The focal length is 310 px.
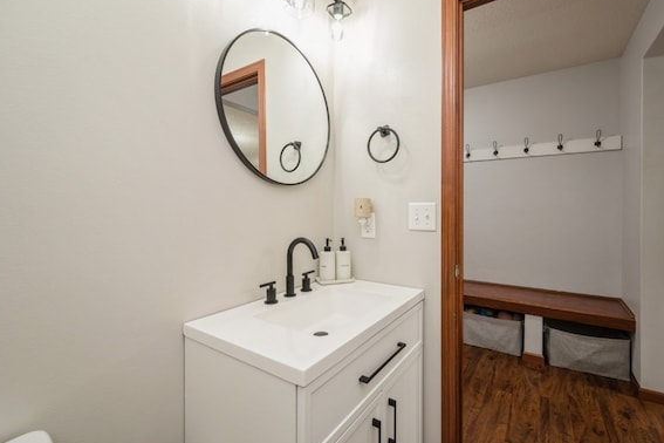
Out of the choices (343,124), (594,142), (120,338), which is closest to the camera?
(120,338)

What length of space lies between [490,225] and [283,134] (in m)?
2.58

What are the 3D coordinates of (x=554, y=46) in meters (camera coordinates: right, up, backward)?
(1.76, 1.38, -2.34)

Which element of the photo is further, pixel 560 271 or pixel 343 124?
pixel 560 271

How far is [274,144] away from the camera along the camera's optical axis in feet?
4.38

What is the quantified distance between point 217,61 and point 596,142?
303 centimetres

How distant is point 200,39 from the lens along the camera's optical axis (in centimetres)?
107

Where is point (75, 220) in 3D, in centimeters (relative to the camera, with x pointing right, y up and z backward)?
(-64, 0, -81)

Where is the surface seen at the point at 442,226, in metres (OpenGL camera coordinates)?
(0.48, -0.02, -1.32)

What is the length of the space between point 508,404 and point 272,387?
1.94 meters

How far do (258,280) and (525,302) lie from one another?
2262 millimetres

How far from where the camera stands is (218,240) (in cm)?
114

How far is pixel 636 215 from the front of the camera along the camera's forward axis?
80.5 inches

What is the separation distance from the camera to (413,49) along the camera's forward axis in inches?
54.7

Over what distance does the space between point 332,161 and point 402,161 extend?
0.40m

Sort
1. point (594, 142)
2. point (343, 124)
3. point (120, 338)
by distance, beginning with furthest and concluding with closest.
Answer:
point (594, 142)
point (343, 124)
point (120, 338)

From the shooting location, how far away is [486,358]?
2.62m

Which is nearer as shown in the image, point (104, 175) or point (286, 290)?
point (104, 175)

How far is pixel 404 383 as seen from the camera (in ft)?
3.98

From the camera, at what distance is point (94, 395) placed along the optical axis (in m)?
0.85

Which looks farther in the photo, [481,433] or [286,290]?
[481,433]

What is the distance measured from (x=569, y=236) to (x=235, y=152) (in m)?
2.96

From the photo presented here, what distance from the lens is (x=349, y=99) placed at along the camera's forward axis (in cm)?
160
